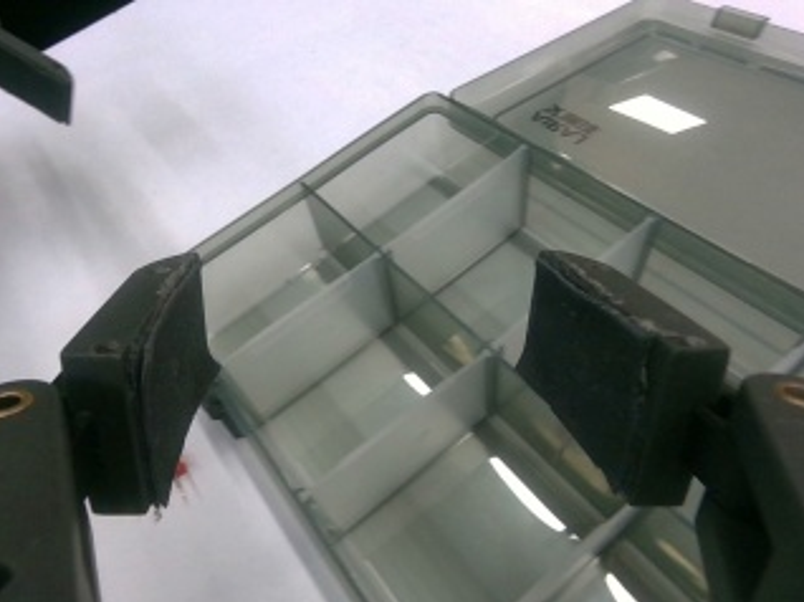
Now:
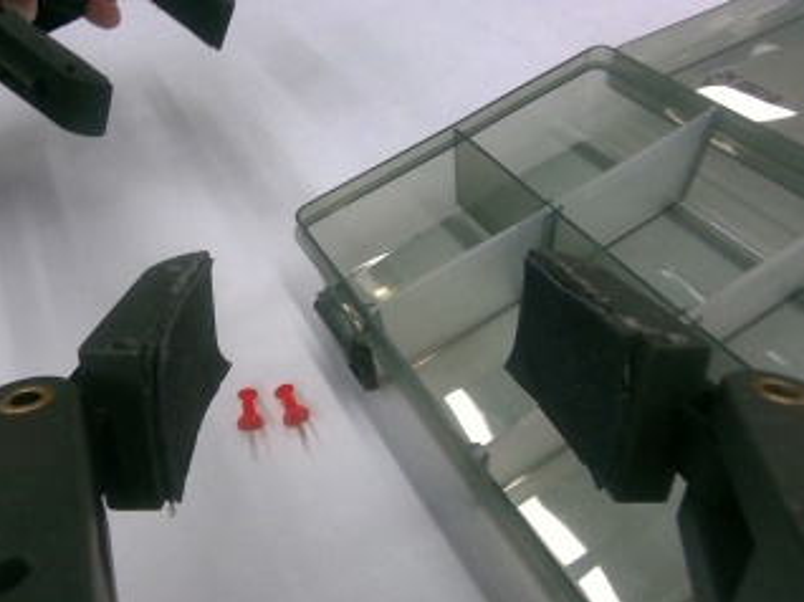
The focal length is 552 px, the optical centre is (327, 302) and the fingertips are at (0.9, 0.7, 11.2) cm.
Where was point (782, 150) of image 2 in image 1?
[581, 182]
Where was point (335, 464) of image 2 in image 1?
[210, 516]
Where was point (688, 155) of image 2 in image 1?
[514, 189]
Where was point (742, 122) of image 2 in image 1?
[549, 158]
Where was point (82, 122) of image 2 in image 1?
out of view
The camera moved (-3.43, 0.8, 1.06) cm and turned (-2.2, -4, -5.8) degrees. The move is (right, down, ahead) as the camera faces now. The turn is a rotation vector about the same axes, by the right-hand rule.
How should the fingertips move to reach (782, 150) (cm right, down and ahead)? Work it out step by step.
Match in image 1: (581, 182)
Lens distortion: small
With the camera's turn undone = (581, 182) rotated by (2.2, 4, 5.8) degrees = (644, 184)
Parallax in x = 644 − 782 = -138 px
Pixels from centre = 644 − 327 = 317 px
Depth = (focal length × move right − pixels from centre × move ahead) ÷ parallax = (552 × (-3.43) − 317 × 1.06) ÷ (-138) = (-1893.36 − 336.02) ÷ (-138) = -2229.38 ÷ (-138) = 16.2 cm
Right of the camera ≈ 13.5 cm
Down from the camera ≈ -4.5 cm
From the fingertips = (right, down, depth) − fingertips = (13.5, -4.5, 16.2) − (0.9, 0.7, 11.2) = (12.6, -5.2, 5.0) cm
Between the fingers? no
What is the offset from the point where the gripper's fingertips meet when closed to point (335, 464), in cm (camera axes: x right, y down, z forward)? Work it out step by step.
Match in image 1: (210, 516)
Lens distortion: small
With the camera's turn undone = (210, 516) rotated by (2.2, 4, 5.8) degrees = (232, 479)
Parallax in x = 232 − 335 = -103 px
Pixels from centre = 232 − 327 = -95 px
Depth = (focal length × move right − pixels from centre × move ahead) ÷ parallax = (552 × (-3.43) − (-95) × 1.06) ÷ (-103) = (-1893.36 − (-100.7)) ÷ (-103) = -1792.66 ÷ (-103) = 17.4 cm
Right of the camera = (x − centre x) × depth ÷ focal length = (335 − 327) × 17.4 ÷ 552 = 0.3 cm
Down from the camera = (y − centre y) × depth ÷ focal length = (464 − 302) × 17.4 ÷ 552 = 5.1 cm
From the fingertips = (right, down, depth) − fingertips = (0.3, 5.1, 17.4) − (0.9, 0.7, 11.2) = (-0.6, 4.4, 6.2) cm
Between the fingers? no
